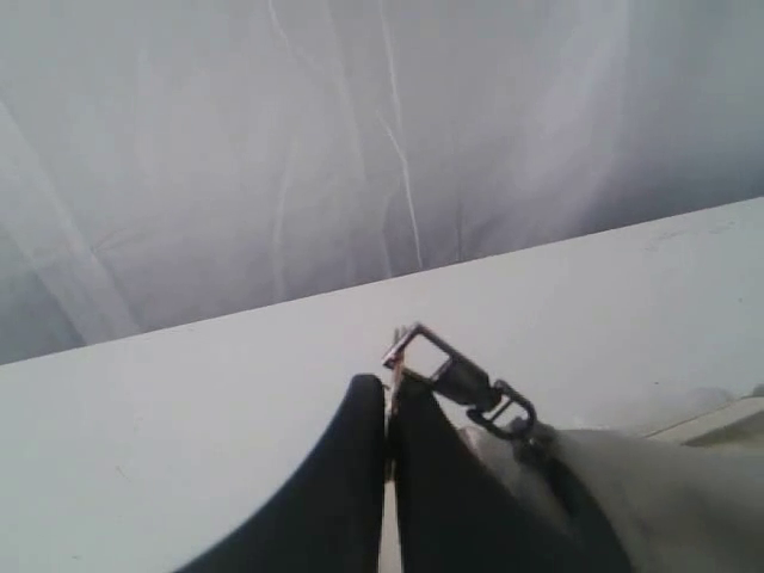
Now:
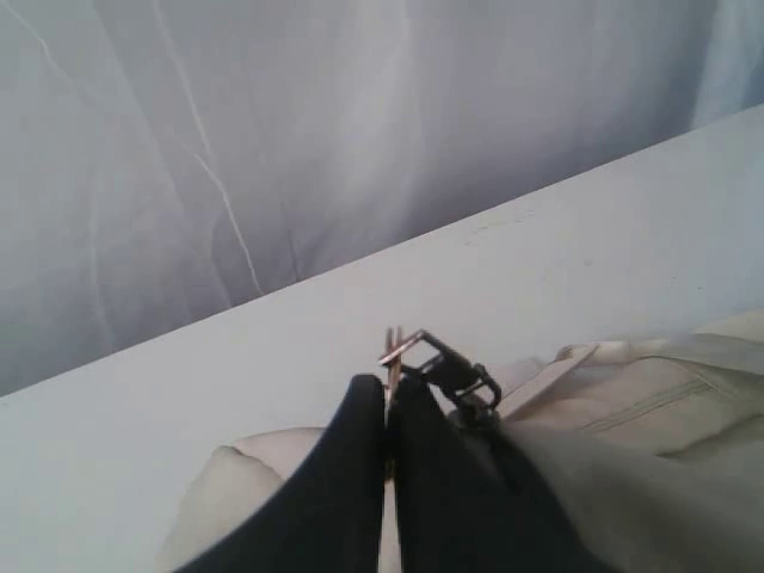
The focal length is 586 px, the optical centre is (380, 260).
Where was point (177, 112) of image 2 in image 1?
[376, 84]
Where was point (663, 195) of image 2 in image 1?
out of view
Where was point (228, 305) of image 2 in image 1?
[389, 274]
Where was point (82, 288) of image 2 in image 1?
[267, 240]
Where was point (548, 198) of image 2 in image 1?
[756, 212]
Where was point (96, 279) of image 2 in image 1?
[279, 234]
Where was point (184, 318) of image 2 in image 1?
[349, 281]
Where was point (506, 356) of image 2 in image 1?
[688, 380]
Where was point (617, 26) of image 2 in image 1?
out of view
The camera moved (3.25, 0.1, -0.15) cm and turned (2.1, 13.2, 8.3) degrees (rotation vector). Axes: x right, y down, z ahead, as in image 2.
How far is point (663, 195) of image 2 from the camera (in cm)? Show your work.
In image 1: out of view, so can't triangulate
Depth ≈ 66.5 cm
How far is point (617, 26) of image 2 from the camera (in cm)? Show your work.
In image 1: out of view, so can't triangulate
Depth ≈ 67.7 cm
